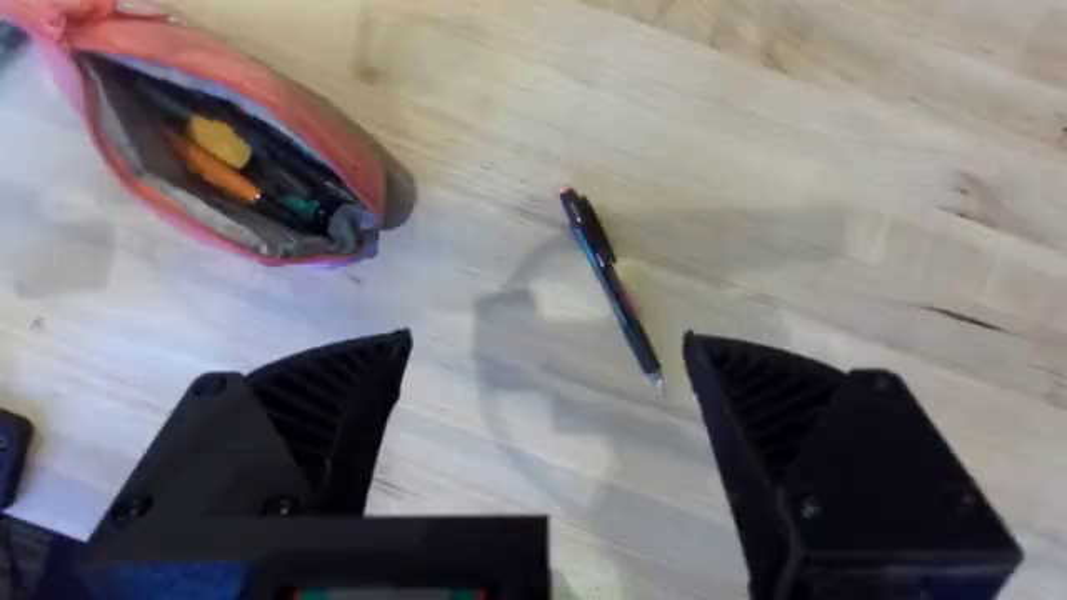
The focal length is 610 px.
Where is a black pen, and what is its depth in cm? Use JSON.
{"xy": [612, 287], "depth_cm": 38.6}
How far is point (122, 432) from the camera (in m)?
0.414
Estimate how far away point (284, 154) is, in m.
0.359
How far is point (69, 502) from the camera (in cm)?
42.1
